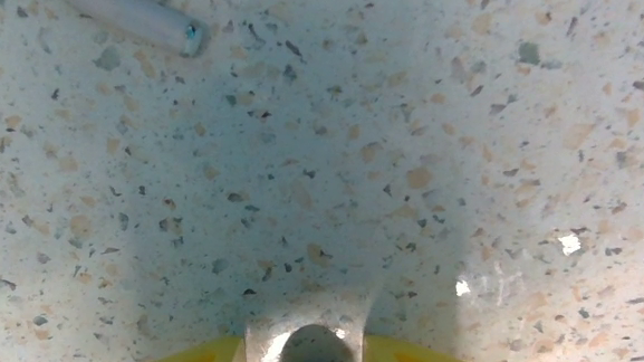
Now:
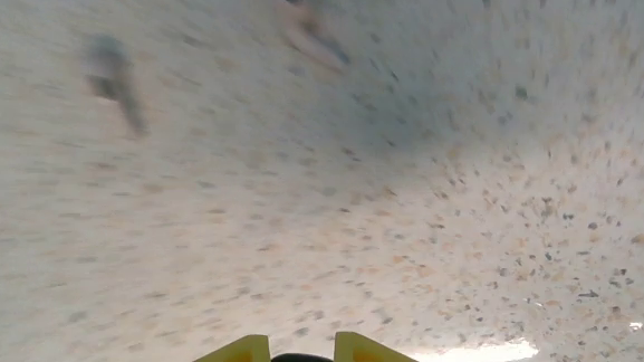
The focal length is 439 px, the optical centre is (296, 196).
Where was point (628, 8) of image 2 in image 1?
out of view
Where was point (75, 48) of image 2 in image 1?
out of view
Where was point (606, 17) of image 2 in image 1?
out of view
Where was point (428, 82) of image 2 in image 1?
[358, 53]
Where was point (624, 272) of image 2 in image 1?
out of view
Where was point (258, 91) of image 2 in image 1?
[47, 109]
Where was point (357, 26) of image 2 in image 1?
out of view
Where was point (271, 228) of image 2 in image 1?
[135, 335]
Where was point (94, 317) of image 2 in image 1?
out of view
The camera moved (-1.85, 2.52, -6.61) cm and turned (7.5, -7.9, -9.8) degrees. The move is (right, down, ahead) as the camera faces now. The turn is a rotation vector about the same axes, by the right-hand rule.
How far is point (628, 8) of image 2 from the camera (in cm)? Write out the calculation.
Match in image 1: out of view, so can't triangulate
Estimated depth ~ 12.5 cm
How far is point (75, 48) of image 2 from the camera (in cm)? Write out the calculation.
Match in image 1: out of view, so can't triangulate
Estimated depth ~ 16.6 cm
